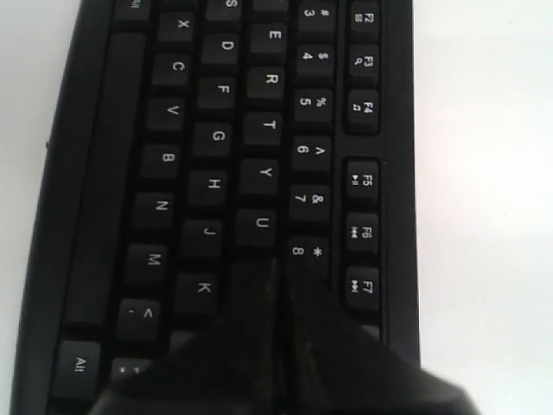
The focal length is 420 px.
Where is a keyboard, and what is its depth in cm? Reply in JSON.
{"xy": [229, 131], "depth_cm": 16.4}
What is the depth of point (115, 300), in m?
0.152
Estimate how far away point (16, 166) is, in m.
0.187
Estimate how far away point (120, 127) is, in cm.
16.8
